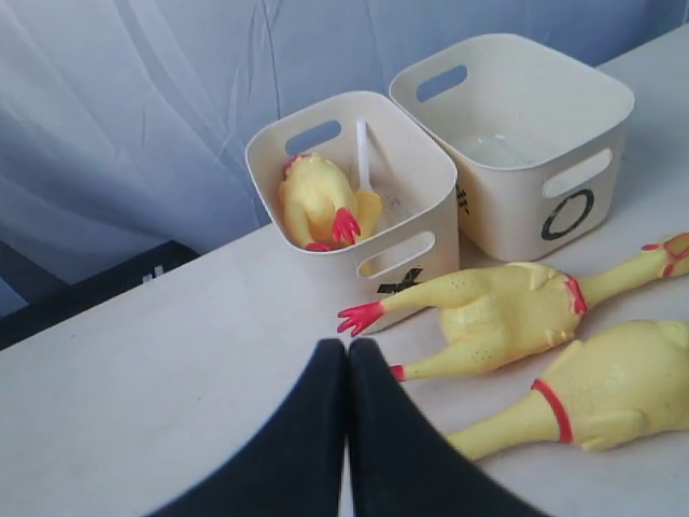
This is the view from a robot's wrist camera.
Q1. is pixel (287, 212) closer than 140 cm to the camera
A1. Yep.

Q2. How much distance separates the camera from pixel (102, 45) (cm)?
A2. Its depth is about 66.5 cm.

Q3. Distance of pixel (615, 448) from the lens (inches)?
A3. 17.0 in or so.

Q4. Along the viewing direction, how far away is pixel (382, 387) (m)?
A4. I'd say 0.093 m.

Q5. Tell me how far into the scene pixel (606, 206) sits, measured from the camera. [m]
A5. I'd estimate 0.573 m.

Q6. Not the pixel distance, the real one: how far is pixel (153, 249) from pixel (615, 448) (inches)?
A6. That's roughly 34.4 in.

